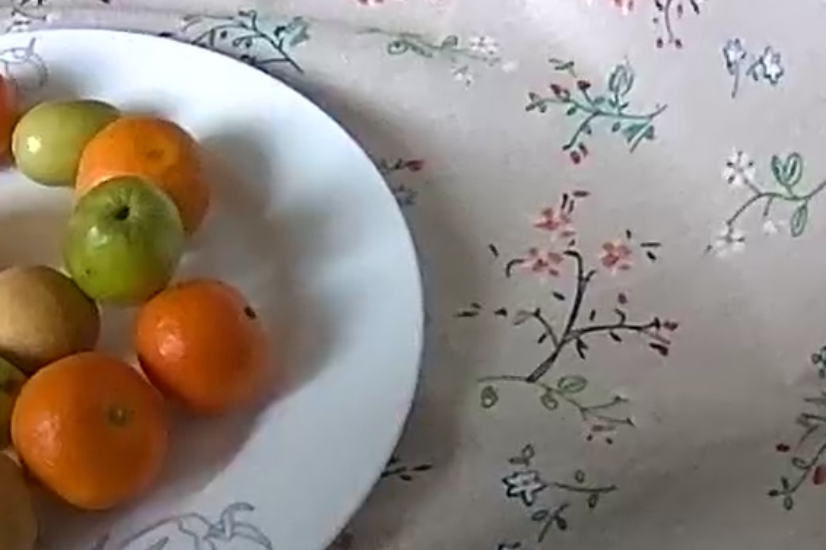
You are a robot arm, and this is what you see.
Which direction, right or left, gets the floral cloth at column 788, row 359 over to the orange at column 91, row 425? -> Left.
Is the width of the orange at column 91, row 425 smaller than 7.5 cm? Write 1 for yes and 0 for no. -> 1
